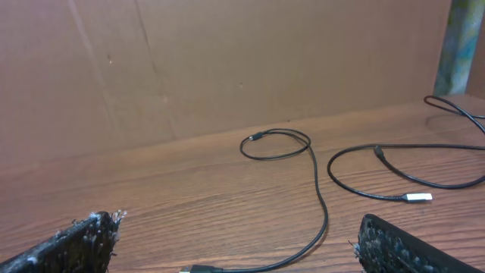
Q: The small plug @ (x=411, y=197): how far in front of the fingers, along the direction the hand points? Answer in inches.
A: Approx. 7.5 inches
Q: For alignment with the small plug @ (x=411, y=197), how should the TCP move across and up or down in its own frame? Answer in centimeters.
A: 22.6 centimeters right, then 13.8 centimeters down
